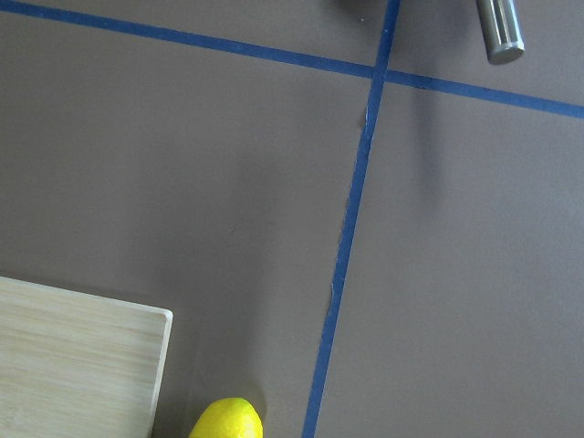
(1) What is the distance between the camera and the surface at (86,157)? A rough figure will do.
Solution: 0.35 m.
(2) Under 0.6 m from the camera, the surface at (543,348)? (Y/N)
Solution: Y.
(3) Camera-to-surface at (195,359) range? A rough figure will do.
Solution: 0.35 m.
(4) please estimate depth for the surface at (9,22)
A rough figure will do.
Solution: 0.36 m.
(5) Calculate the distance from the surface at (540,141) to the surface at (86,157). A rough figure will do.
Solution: 0.38 m.
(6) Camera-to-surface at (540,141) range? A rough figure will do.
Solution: 0.35 m.
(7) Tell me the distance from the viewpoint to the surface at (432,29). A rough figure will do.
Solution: 0.35 m.
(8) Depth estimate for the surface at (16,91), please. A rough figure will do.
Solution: 0.36 m.
